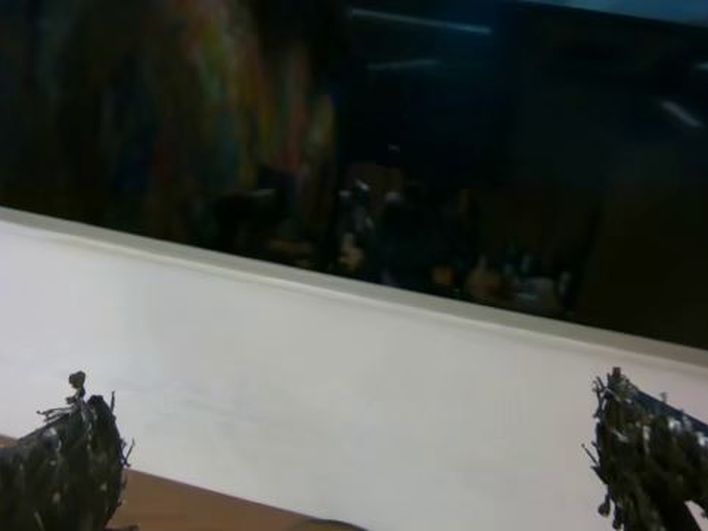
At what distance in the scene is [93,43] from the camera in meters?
0.783

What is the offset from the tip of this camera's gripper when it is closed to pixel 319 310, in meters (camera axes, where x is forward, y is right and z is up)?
(0.610, -0.050, -0.032)

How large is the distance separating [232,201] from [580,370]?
0.581 metres

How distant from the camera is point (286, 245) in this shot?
30.12 inches

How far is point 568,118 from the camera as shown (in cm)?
68.4

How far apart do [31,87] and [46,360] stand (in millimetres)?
466

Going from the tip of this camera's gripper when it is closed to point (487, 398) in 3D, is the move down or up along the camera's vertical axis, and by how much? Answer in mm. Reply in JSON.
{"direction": "down", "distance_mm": 158}

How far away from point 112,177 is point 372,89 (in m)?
0.458

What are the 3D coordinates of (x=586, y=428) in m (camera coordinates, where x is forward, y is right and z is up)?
(0.681, 0.330, -0.232)

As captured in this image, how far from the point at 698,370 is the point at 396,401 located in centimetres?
41.6

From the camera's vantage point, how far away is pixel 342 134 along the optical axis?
0.734m

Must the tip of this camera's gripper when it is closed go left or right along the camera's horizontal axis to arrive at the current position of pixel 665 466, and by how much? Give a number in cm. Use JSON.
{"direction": "right", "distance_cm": 4.8}

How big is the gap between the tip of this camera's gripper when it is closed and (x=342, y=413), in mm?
653

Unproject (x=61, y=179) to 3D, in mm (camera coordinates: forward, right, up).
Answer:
(816, -507, 149)

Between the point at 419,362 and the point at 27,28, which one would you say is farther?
the point at 27,28

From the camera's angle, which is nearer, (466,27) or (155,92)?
(466,27)

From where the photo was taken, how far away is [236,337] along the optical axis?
0.726 m

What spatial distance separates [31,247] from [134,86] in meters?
0.308

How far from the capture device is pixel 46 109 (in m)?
0.807

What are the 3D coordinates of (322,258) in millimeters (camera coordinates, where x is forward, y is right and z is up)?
(759, -50, 10)

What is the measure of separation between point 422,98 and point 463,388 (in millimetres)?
431

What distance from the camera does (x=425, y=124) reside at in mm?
712

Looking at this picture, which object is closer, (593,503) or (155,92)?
(593,503)

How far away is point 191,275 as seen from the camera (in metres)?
0.723

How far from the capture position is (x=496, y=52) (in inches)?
27.22
